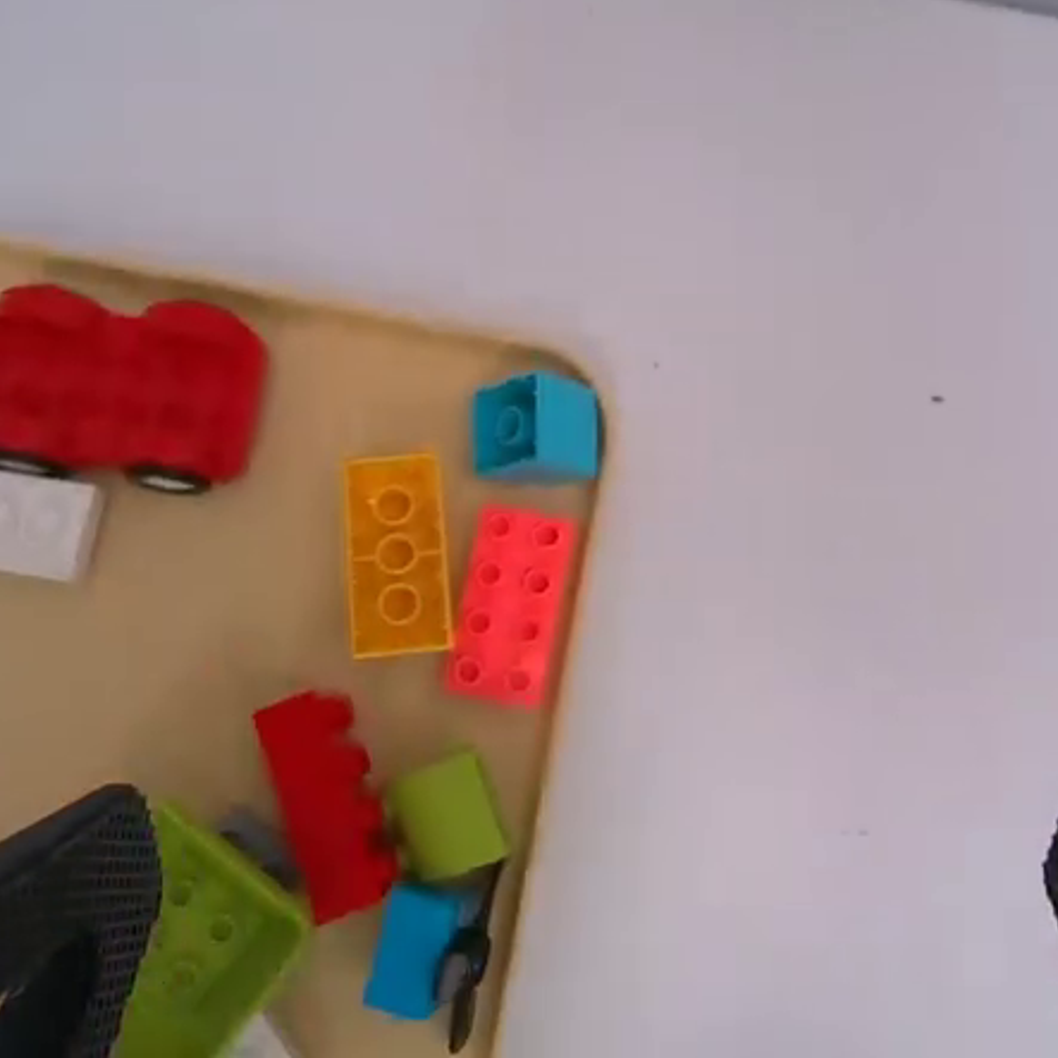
Q1. Any idea how wide the blue brick at x=536, y=431 is in millimeters? Leave out the unit.
A1. 45

Q2. how long is the thing, the red-pink brick at x=512, y=607
Report lengths in millimeters. Leave out the unit.
A2. 65

Q3. The red-pink brick at x=512, y=607: how wide in millimeters? Leave out the unit.
A3. 34

Q4. camera to the orange-yellow brick at x=395, y=555 distance pls
Report lengths in millimeters. Leave out the unit.
A4. 301

Q5. what depth is the blue brick at x=536, y=431 at
Report lengths in millimeters. Leave out the unit.
A5. 305

Q6. What is the distance between the camera and the red-pink brick at x=512, y=607 in millimeters? Leave out the unit.
A6. 309

